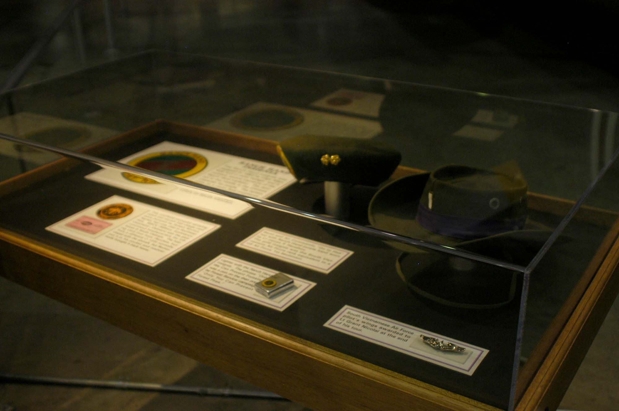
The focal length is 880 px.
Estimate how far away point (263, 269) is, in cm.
132.6
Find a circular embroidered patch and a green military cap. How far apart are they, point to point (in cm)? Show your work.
Circular embroidered patch: at (167, 165), depth ≈ 164.9 cm
Green military cap: at (339, 158), depth ≈ 150.5 cm
Gap across the image ≈ 31.8 cm
Depth gap = 164.9 - 150.5 = 14.4 cm
Straight-line distance = √(gap across the image² + depth gap²) = √(31.8² + 14.4²) = 34.9 cm
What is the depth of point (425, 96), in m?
2.04
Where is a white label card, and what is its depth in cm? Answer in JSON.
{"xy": [198, 173], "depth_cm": 159.4}
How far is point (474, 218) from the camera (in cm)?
132.1
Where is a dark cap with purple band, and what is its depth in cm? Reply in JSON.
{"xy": [460, 226], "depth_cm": 132.4}
